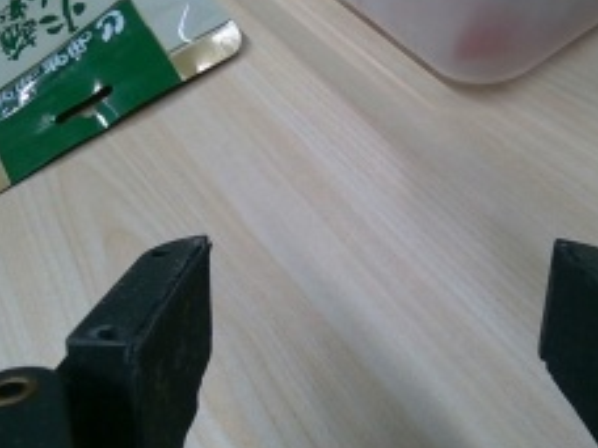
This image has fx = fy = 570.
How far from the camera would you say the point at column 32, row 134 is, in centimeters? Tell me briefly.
I'd say 22.1 centimetres.
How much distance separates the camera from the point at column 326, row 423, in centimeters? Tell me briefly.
Its depth is about 14.5 centimetres.
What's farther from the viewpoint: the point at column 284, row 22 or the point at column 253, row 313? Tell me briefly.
The farther one is the point at column 284, row 22.
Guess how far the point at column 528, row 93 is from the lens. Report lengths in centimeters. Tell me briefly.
The point at column 528, row 93 sits about 19.0 centimetres away.
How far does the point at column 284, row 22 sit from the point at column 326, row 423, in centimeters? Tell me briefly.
Estimated: 16.0 centimetres.
